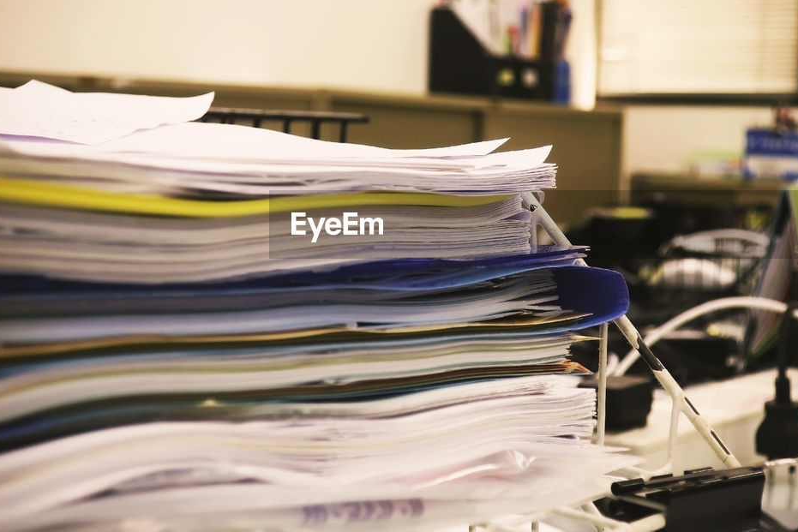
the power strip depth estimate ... 78.1 centimetres.
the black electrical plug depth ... 77.2 centimetres.
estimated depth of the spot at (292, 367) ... 48.2 centimetres.
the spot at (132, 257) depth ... 46.1 centimetres.
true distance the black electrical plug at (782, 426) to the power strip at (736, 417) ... 2.8 centimetres.
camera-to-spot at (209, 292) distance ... 47.2 centimetres.
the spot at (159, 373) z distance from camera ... 46.1 centimetres.
